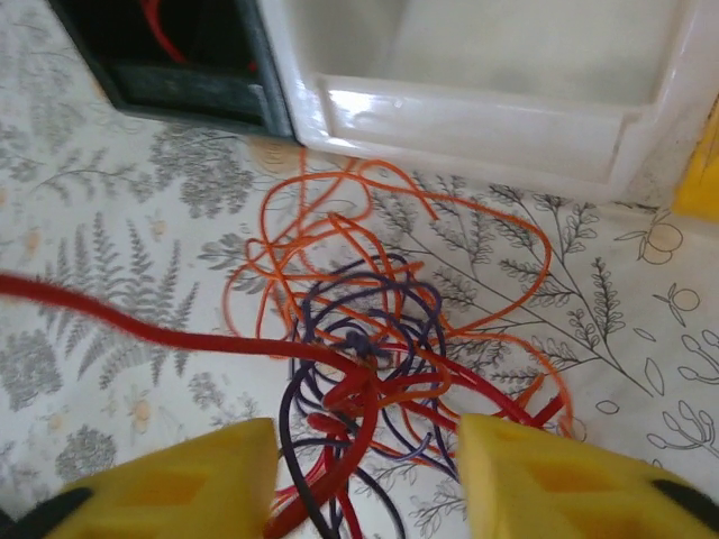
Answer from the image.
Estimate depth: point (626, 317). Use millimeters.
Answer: 141 millimetres
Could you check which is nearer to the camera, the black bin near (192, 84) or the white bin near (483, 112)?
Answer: the white bin
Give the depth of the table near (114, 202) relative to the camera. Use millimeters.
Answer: 261 millimetres
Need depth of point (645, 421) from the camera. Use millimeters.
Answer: 137 millimetres
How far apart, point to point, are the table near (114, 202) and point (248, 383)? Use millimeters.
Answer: 145 millimetres
